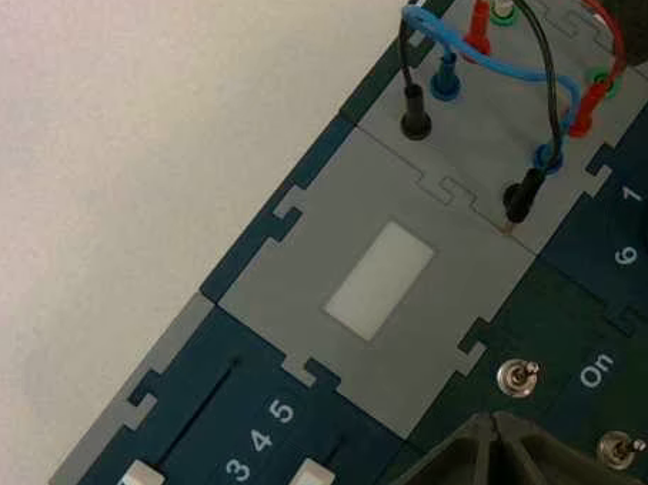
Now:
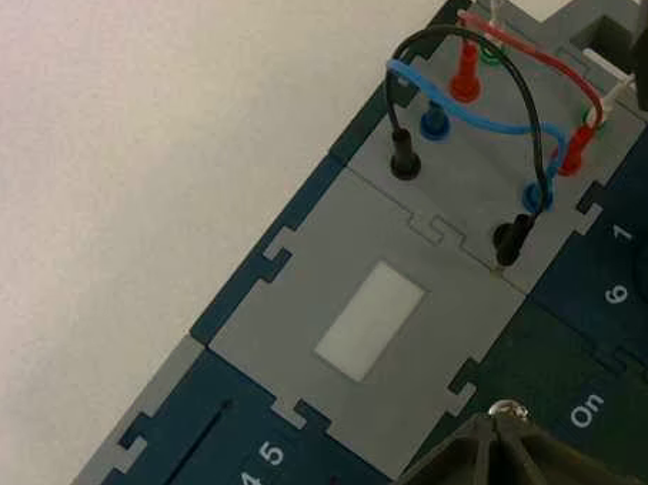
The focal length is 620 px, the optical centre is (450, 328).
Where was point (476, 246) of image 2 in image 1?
[486, 206]
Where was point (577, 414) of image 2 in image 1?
[586, 374]
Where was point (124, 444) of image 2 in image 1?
[134, 401]
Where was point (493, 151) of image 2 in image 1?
[503, 112]
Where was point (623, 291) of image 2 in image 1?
[632, 252]
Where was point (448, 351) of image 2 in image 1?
[458, 311]
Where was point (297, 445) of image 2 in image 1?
[307, 403]
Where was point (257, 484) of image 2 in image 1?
[267, 441]
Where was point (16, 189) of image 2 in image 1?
[21, 152]
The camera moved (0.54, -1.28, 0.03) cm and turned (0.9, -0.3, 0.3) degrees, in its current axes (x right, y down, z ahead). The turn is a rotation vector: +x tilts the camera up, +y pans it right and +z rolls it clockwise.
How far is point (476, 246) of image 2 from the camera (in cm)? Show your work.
Match in image 1: (486, 206)
Lens distortion: small
Corrected for the turn = (486, 206) rotated by (-0.9, 0.3, -0.3) degrees = (489, 216)
Disparity in y = 216 − 246 = -30 px
Pixels from centre = 216 − 328 = -112 px
Depth = (focal length × move down − pixels from centre × move ahead) ÷ disparity = (620 × (-1.28) − (-112) × 0.03) ÷ (-30) = (-793.6 − (-3.36)) ÷ (-30) = -790.24 ÷ (-30) = 26.3 cm
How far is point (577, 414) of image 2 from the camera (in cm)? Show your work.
Match in image 1: (586, 374)
Lens distortion: small
Corrected for the turn = (586, 374) rotated by (-0.9, 0.3, -0.3) degrees = (590, 383)
Disparity in y = 383 − 414 = -31 px
Pixels from centre = 383 − 328 = 55 px
Depth = (focal length × move down − pixels from centre × move ahead) ÷ disparity = (620 × (-1.28) − 55 × 0.03) ÷ (-31) = (-793.6 − 1.65) ÷ (-31) = -795.25 ÷ (-31) = 25.7 cm
